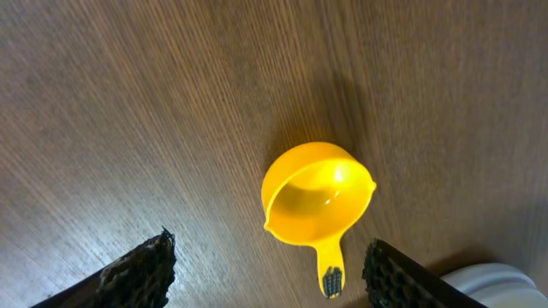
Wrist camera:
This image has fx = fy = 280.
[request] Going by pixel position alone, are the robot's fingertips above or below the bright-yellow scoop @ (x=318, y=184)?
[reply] below
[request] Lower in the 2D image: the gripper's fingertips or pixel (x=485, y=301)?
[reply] pixel (x=485, y=301)
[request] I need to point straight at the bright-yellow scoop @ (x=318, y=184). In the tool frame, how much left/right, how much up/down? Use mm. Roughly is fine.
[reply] 31 right; 28 down
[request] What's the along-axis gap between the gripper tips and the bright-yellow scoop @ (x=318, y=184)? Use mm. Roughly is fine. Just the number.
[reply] 89
